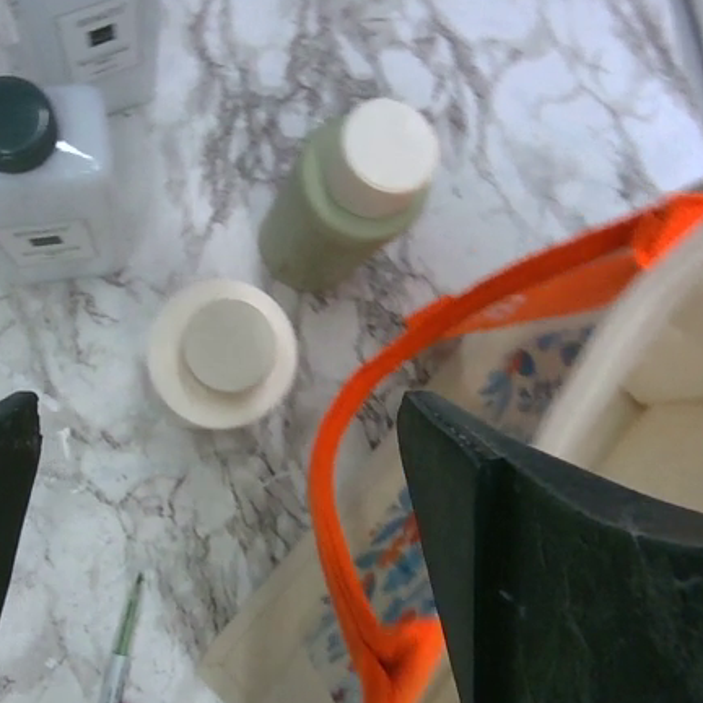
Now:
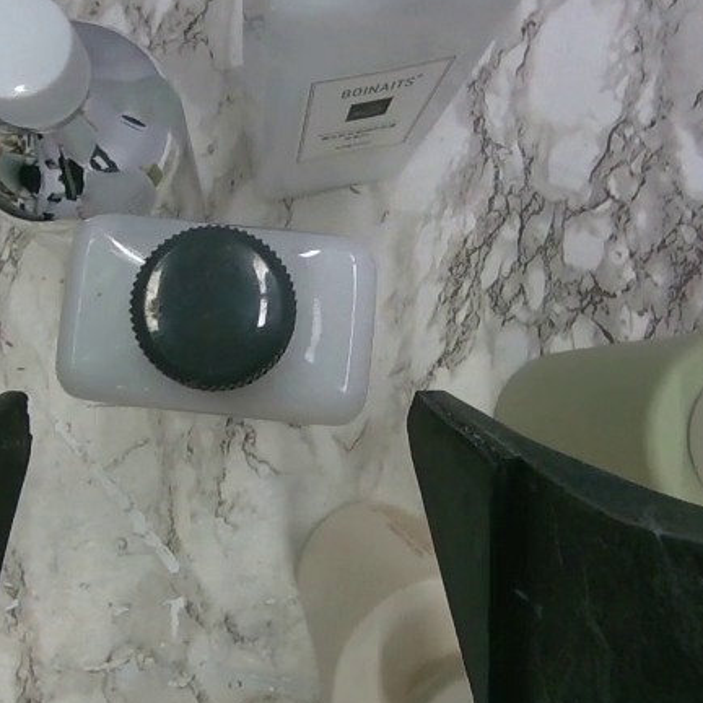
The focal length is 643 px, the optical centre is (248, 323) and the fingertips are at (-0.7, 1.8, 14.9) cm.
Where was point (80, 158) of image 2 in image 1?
out of view
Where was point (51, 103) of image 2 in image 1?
out of view
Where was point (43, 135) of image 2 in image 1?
out of view
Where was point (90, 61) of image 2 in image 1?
out of view
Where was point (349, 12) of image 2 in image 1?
out of view
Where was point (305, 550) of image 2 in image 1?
[147, 370]
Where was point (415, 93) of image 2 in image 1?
[128, 19]
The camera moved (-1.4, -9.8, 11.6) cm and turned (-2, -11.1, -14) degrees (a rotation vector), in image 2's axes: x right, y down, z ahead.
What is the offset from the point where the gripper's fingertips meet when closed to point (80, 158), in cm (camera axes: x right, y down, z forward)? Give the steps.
Match in image 1: out of view, so can't triangulate
Estimated depth ≈ 19.0 cm
Right of the camera = (x − centre x) × depth / focal length = (80 − 248) × 19.0 / 643 = -5.0 cm
Down from the camera = (y − centre y) × depth / focal length = (158 − 323) × 19.0 / 643 = -4.9 cm
From the fingertips = (right, down, depth) − fingertips = (-5.0, -4.9, 19.0) − (-0.7, 1.8, 14.9) = (-4.3, -6.7, 4.1) cm
Is that point where the fingertips would close? no
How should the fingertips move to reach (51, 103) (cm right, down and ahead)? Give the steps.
Match in image 1: out of view, so can't triangulate
Estimated depth ≈ 16.4 cm
Right of the camera = (x − centre x) × depth / focal length = (51 − 248) × 16.4 / 643 = -5.0 cm
Down from the camera = (y − centre y) × depth / focal length = (103 − 323) × 16.4 / 643 = -5.6 cm
From the fingertips = (right, down, depth) − fingertips = (-5.0, -5.6, 16.4) − (-0.7, 1.8, 14.9) = (-4.3, -7.4, 1.5) cm
Is that point where the fingertips would close? no
